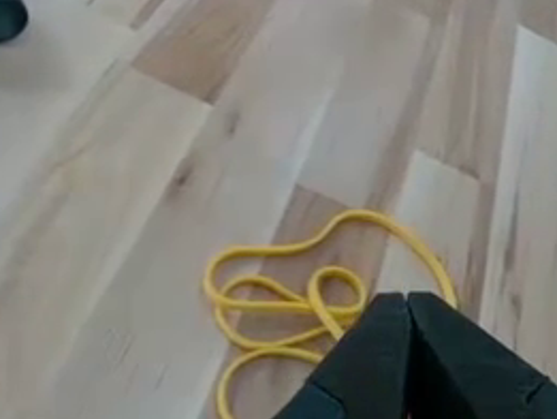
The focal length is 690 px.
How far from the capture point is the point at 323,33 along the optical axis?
344mm

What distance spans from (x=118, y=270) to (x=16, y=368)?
45mm

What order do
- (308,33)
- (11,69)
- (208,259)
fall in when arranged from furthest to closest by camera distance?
1. (308,33)
2. (11,69)
3. (208,259)

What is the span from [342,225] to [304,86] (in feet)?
0.25

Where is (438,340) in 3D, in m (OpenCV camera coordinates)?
(0.020, 0.016, 0.084)

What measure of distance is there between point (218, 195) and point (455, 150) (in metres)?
0.12

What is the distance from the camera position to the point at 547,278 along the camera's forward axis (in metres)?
0.29

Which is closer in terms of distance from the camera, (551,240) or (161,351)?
(161,351)

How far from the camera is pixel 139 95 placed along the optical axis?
0.934 ft

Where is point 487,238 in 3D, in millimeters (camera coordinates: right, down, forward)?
(92, 13, 297)

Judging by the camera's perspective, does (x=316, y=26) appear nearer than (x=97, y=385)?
No

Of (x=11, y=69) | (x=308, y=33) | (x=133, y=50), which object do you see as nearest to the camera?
(x=11, y=69)

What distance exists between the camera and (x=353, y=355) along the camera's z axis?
0.08 meters

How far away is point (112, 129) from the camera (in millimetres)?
271

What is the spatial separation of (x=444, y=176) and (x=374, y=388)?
251 mm

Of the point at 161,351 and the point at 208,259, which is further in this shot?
the point at 208,259

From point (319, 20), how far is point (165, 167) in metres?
0.13

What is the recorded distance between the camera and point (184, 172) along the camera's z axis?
0.27 metres

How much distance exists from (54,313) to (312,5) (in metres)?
0.21

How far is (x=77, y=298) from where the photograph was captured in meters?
0.23

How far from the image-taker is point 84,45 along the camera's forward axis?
11.45 inches

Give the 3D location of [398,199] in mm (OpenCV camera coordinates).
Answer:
(52, -4, 294)

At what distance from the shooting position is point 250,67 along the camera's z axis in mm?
314
